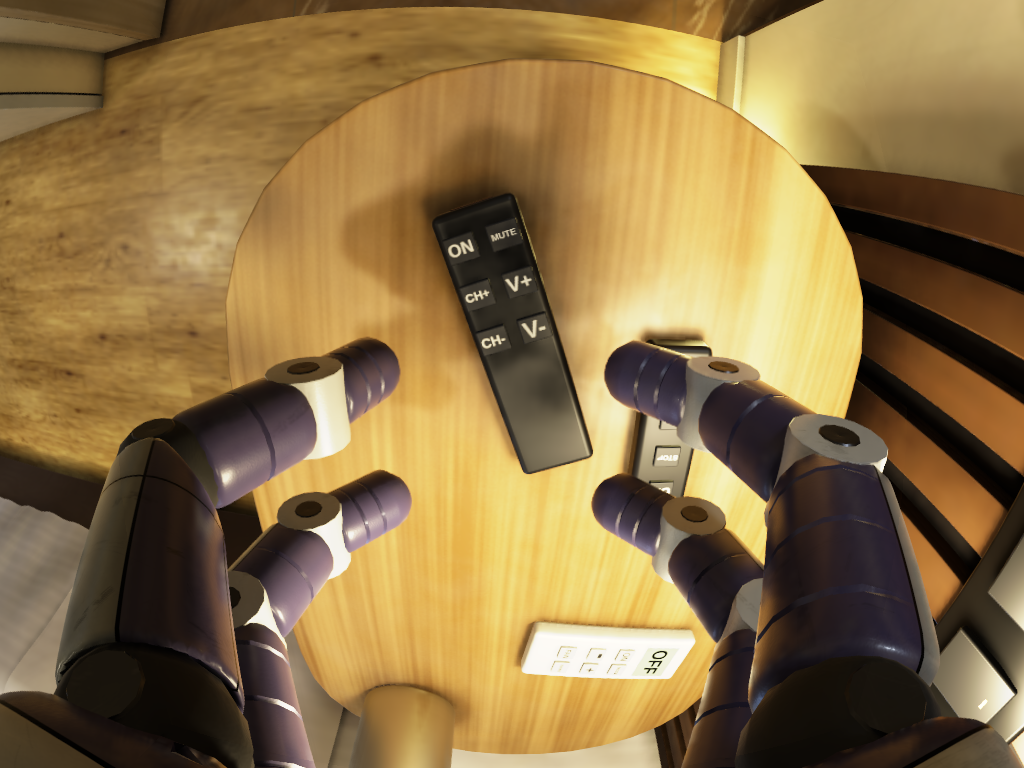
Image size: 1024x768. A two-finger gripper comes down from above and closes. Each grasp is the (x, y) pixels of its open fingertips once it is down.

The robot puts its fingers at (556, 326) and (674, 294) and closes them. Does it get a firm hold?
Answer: No

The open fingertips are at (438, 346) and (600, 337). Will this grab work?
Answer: Yes

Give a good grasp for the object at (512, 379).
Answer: [[461, 358], [579, 323]]

